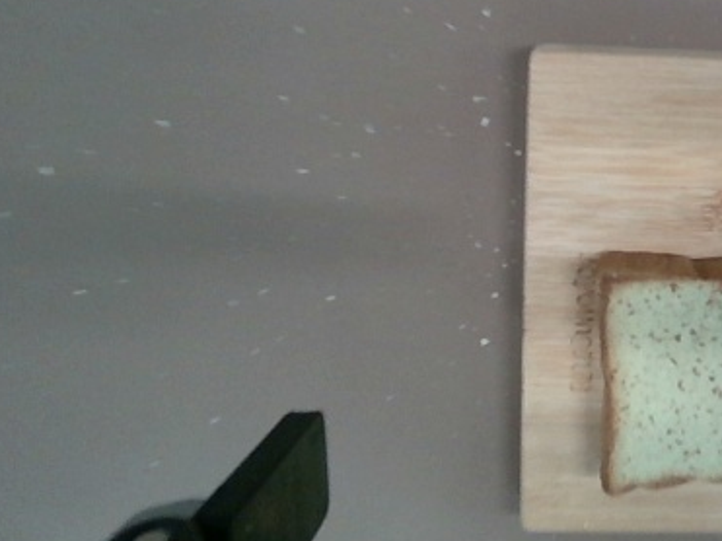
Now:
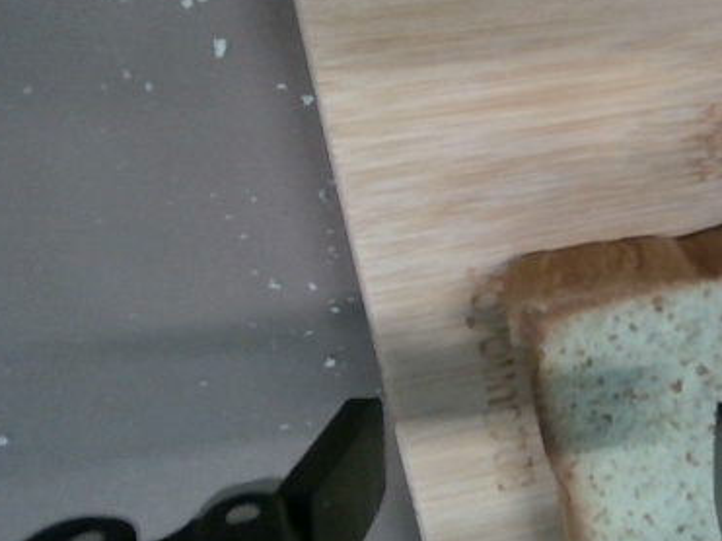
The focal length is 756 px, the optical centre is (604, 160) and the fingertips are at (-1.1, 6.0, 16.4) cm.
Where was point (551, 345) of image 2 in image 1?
[614, 296]
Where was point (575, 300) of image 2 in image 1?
[630, 275]
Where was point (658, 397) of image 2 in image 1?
[667, 342]
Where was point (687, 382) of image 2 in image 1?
[684, 337]
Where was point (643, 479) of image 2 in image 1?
[652, 391]
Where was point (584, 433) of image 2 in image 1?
[624, 352]
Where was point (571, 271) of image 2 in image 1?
[631, 261]
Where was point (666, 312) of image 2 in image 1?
[677, 292]
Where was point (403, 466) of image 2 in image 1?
[522, 360]
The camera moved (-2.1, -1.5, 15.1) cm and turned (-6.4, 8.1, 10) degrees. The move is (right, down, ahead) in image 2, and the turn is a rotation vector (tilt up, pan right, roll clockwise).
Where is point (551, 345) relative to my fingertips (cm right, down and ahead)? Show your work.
In image 1: (614, 296)
Lens distortion: small
Without the rotation = (614, 296) rotated by (6.4, -8.1, -10) degrees = (524, 217)
Shift in y = 217 - 345 = -128 px
Pixels from centre = 217 - 160 = 57 px
Depth = (focal length * move down - pixels from centre * move ahead) / shift = (756 * (-1.5) - 57 * 15.1) / (-128) = (-1134 - 860.7) / (-128) = -1994.7 / (-128) = 15.6 cm
Right of the camera = (x - centre x) * depth / focal length = (551 - 604) * 15.6 / 756 = -1.1 cm
Down from the camera = (y - centre y) * depth / focal length = (345 - 160) * 15.6 / 756 = 3.8 cm
Offset = (right, down, depth) - fingertips = (-1.1, 3.8, 15.6) - (-1.1, 6.0, 16.4) = (0.0, -2.2, -0.8) cm
Between the fingers? no
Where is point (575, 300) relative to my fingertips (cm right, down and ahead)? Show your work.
In image 1: (630, 275)
Lens distortion: small
Without the rotation = (630, 275) rotated by (6.4, -8.1, -10) degrees = (536, 193)
Shift in y = 193 - 300 = -107 px
Pixels from centre = 193 - 160 = 33 px
Depth = (focal length * move down - pixels from centre * move ahead) / shift = (756 * (-1.5) - 33 * 15.1) / (-107) = (-1134 - 498.3) / (-107) = -1632.3 / (-107) = 15.3 cm
Right of the camera = (x - centre x) * depth / focal length = (575 - 604) * 15.3 / 756 = -0.6 cm
Down from the camera = (y - centre y) * depth / focal length = (300 - 160) * 15.3 / 756 = 2.8 cm
Offset = (right, down, depth) - fingertips = (-0.6, 2.8, 15.3) - (-1.1, 6.0, 16.4) = (0.5, -3.2, -1.1) cm
Between the fingers? no
